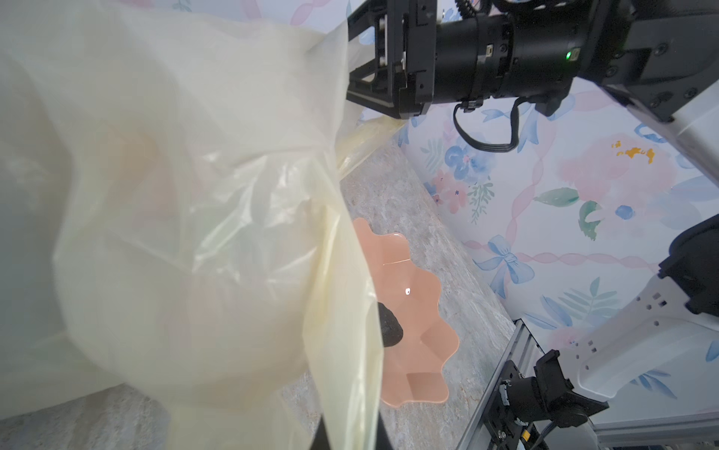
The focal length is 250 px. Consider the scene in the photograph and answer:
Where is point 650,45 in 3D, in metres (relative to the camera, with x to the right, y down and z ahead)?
(0.191, -0.111, 0.162)

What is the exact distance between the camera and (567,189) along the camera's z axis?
24.61 inches

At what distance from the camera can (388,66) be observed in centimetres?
17.4

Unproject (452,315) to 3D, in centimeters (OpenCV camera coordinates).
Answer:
(21.1, 17.3, 53.7)

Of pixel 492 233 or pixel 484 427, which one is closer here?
pixel 484 427

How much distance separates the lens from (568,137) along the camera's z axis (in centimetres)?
61.3

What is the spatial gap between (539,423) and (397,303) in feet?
1.17

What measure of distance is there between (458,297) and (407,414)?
0.31 metres

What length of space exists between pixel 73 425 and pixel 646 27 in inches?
18.24

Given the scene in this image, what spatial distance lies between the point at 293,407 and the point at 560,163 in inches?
29.97

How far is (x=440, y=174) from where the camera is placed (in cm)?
83.9

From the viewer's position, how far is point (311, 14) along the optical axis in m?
0.52

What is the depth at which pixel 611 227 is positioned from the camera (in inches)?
22.92

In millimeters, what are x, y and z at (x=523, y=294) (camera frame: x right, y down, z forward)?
(487, 176, 721)

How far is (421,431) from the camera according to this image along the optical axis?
347 millimetres

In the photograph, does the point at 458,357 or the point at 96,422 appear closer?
the point at 96,422

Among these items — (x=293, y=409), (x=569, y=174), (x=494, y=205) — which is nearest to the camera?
(x=293, y=409)

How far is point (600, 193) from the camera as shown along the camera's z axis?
0.59 m

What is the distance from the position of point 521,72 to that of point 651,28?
0.07 metres

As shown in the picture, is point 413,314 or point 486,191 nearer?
point 413,314

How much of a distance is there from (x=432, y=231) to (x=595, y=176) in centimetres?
38.6

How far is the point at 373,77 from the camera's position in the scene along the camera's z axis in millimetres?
190

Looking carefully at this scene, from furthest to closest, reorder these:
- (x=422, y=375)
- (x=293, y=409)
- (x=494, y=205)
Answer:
(x=494, y=205) → (x=422, y=375) → (x=293, y=409)
